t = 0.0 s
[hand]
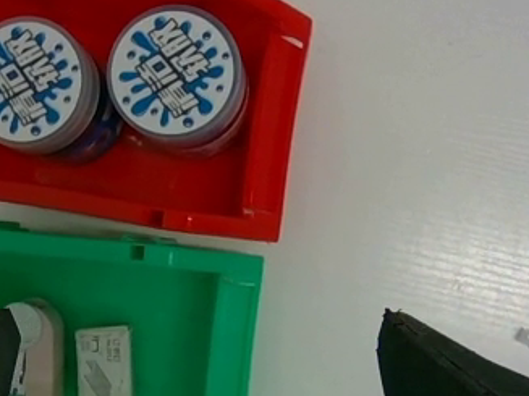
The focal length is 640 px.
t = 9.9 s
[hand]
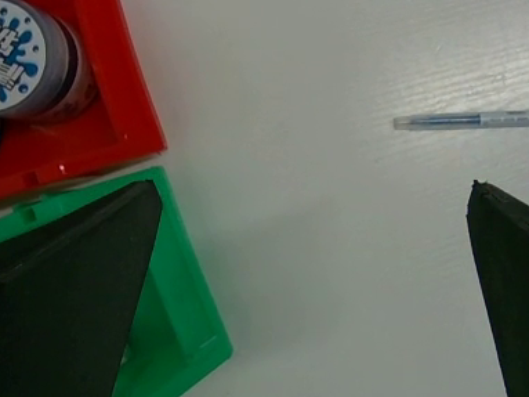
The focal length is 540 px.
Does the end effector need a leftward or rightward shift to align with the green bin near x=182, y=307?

left

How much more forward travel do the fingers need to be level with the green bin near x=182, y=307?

0.036 metres

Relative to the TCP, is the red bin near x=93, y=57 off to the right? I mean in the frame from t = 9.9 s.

no

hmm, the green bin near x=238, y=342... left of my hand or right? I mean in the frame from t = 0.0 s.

right

